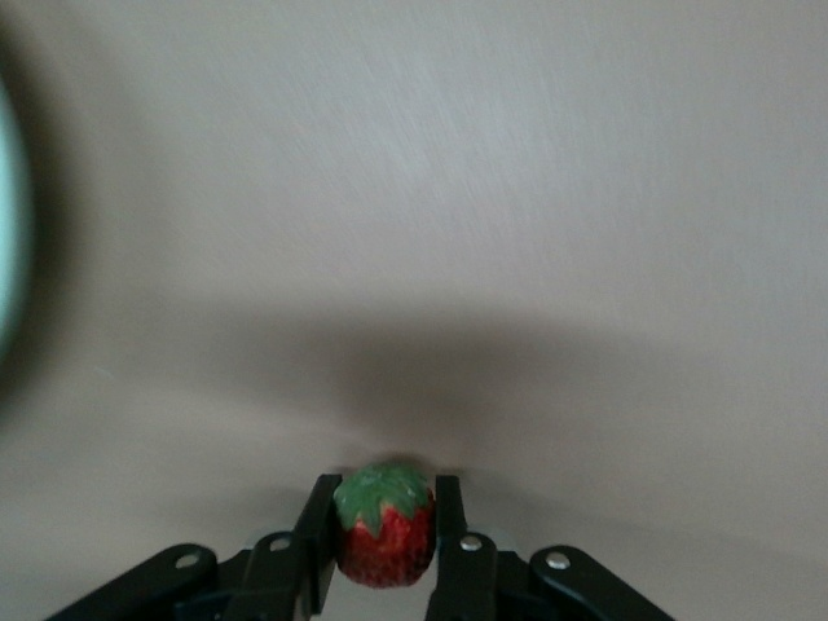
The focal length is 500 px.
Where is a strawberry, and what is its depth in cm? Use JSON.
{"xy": [383, 501], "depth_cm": 13.4}
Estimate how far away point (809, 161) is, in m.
0.146
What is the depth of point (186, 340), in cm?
16.1
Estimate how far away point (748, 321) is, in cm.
15.3
